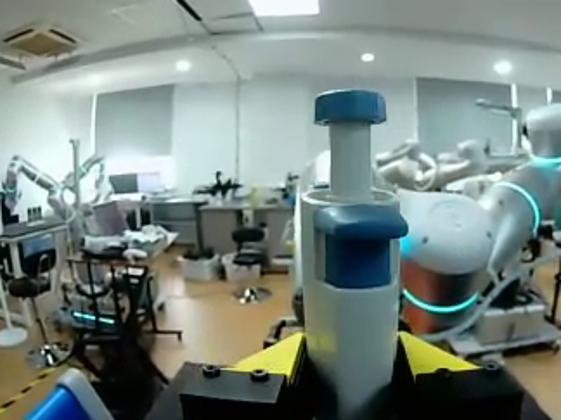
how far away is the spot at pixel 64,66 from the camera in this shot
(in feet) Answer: 12.4 ft.
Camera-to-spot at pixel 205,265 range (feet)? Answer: 12.2 ft.
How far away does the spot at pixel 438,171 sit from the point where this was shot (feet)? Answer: 5.3 ft.
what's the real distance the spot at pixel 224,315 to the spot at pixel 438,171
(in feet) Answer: 6.6 ft.
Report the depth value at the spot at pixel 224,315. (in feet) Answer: 9.4 ft.
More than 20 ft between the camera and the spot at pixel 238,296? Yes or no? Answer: No.
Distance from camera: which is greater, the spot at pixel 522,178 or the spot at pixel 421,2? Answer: The spot at pixel 421,2.
